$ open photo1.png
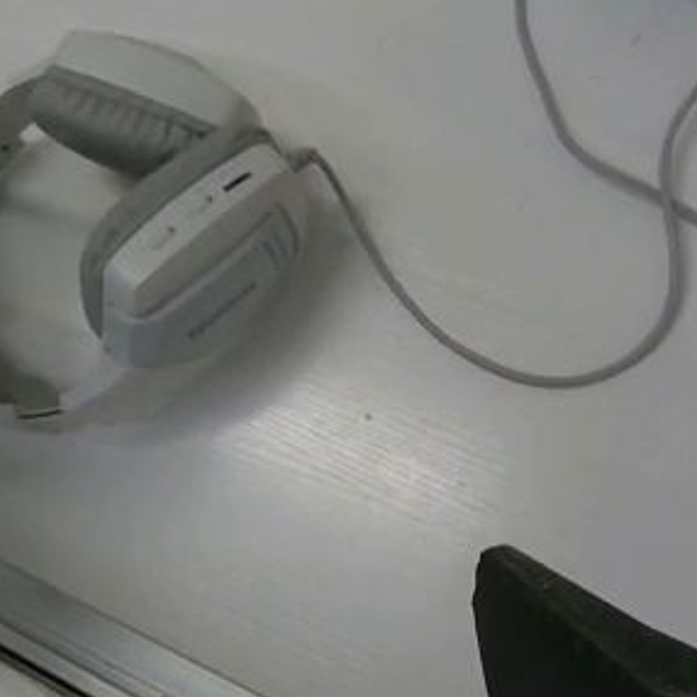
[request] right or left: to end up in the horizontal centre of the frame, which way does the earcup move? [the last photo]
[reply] Right.
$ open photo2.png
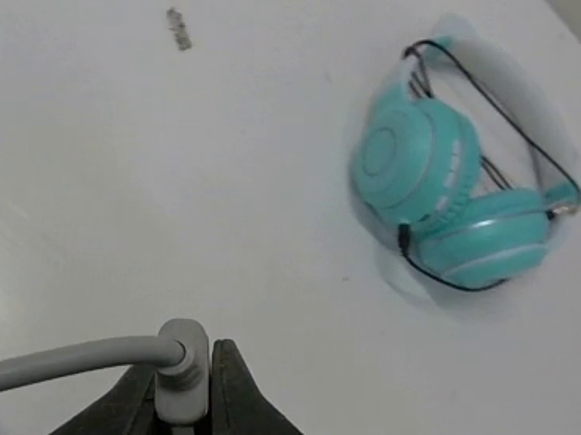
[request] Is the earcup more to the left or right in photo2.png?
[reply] Right.
